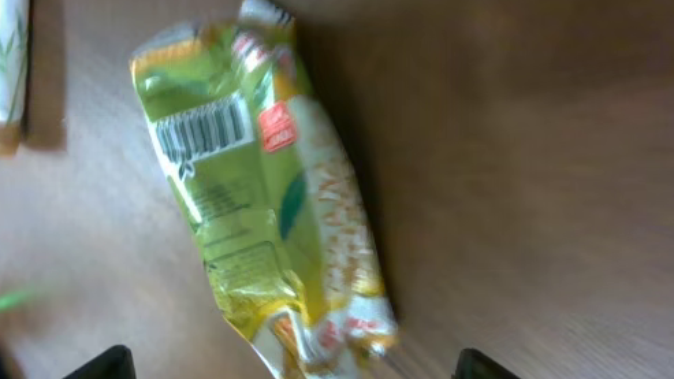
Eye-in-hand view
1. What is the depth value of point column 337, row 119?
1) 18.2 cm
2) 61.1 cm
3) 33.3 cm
1) 18.2 cm
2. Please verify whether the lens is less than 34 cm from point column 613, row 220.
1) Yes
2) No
1) Yes
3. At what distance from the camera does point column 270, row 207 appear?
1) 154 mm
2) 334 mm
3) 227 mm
1) 154 mm
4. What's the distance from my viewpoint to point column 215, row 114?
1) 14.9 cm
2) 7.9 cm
1) 14.9 cm
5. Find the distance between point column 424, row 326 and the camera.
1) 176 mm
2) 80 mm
1) 176 mm
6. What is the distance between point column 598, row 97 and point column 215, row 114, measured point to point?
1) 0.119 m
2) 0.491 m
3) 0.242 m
1) 0.119 m
